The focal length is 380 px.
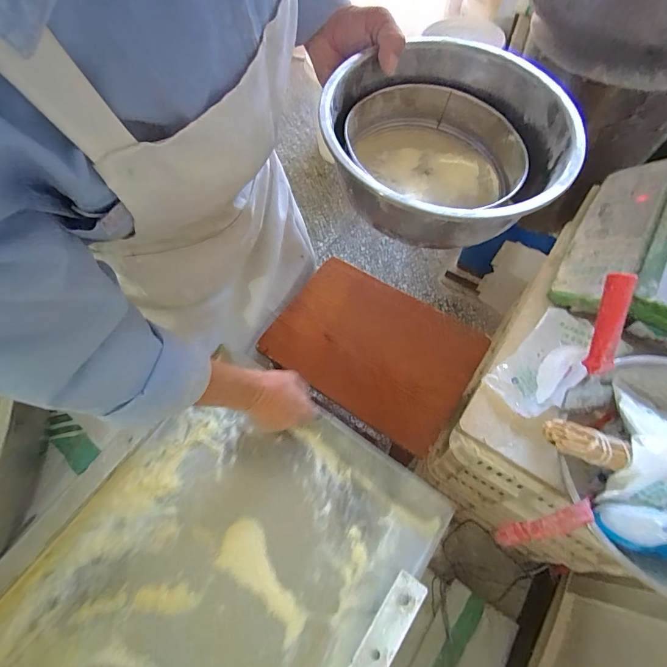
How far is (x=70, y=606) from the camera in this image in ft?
1.613

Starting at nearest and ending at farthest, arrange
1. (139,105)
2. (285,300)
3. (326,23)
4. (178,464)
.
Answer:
(139,105)
(326,23)
(178,464)
(285,300)

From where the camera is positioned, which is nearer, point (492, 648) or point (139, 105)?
point (139, 105)

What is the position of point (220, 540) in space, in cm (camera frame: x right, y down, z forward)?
(-15.4, 28.2, 51.7)

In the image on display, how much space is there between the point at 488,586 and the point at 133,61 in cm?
113.5

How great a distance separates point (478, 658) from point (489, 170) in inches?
38.19

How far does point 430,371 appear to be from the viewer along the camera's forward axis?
68.0 centimetres

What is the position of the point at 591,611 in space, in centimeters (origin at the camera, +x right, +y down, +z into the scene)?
(45.7, 49.3, 67.4)

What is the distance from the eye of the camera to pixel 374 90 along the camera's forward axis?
15.22 inches

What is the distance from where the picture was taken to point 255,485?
0.546m

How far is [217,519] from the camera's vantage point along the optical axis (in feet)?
1.734

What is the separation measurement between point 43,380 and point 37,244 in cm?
10.8

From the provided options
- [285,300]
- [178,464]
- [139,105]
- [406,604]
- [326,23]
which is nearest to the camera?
[139,105]

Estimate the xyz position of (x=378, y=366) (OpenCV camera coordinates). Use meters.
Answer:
(0.081, 0.060, 0.682)

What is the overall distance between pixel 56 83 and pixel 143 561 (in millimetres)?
559

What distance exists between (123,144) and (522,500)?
670 mm

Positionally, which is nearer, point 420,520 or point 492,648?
point 420,520

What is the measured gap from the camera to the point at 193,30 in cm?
18.0

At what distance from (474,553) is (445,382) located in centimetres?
57.4

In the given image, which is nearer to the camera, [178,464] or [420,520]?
[420,520]

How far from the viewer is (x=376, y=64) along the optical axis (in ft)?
1.203

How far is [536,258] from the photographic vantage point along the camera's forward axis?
1021mm

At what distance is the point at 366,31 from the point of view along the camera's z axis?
357 millimetres
